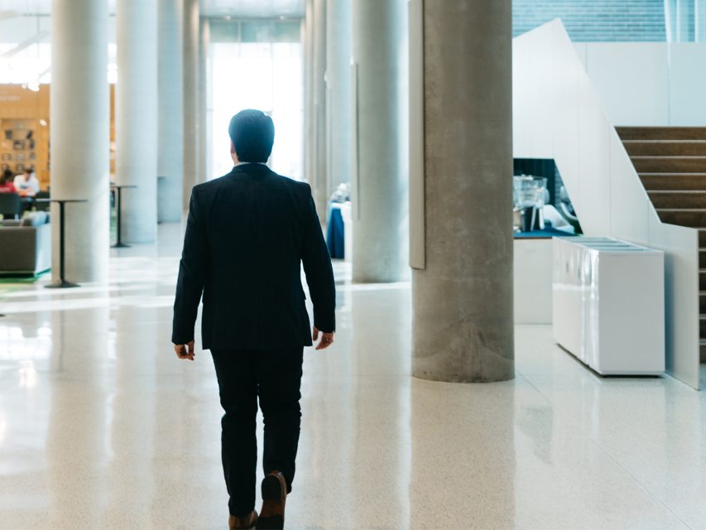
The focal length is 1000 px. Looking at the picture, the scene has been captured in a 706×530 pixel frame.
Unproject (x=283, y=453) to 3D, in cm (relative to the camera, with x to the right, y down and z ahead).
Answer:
(-25, 67, 352)

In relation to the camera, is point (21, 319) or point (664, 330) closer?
point (664, 330)

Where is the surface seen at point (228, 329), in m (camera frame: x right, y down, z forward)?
(-0.43, 0.22, 3.42)

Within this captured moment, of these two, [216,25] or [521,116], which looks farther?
[216,25]

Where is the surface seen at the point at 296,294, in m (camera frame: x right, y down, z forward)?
(-0.20, 0.10, 3.55)

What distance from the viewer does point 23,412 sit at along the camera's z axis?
562 centimetres

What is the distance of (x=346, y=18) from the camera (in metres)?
24.1

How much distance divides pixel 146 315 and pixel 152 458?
5.40m

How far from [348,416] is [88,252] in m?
8.17

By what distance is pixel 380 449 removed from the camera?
4.86 meters

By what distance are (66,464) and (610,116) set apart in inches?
363

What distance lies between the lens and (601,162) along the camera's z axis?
8.73 meters

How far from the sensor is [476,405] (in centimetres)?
590

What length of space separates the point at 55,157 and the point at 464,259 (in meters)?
7.89

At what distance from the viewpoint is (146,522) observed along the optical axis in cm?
372

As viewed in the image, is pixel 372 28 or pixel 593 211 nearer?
pixel 593 211

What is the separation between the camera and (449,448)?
4878 mm

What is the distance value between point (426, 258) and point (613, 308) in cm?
133

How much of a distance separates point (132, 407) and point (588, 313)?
3283 mm

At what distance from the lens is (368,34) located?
1287 cm

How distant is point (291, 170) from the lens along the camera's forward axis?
48.0 m

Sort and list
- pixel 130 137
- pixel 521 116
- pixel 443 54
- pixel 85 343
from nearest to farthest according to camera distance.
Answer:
1. pixel 443 54
2. pixel 85 343
3. pixel 521 116
4. pixel 130 137

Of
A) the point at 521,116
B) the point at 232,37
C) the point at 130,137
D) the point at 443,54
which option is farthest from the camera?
the point at 232,37
